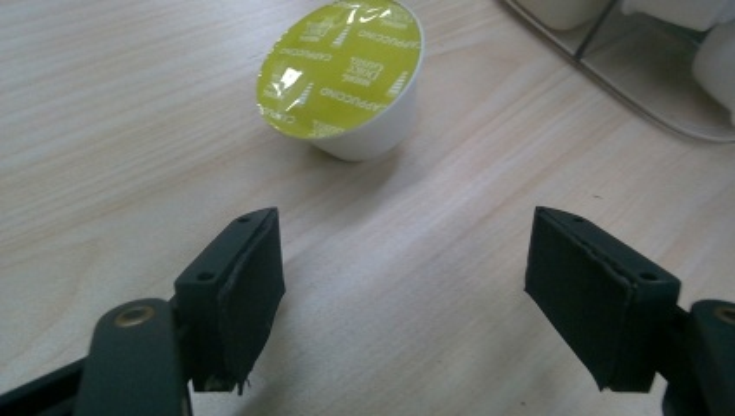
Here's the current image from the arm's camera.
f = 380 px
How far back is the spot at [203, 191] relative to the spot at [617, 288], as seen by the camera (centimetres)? around 6.1 centimetres
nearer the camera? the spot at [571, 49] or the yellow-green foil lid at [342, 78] the yellow-green foil lid at [342, 78]
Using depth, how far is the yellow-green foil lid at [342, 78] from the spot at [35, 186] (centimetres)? around 10.7 centimetres
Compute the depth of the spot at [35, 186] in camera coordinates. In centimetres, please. around 12.3 centimetres
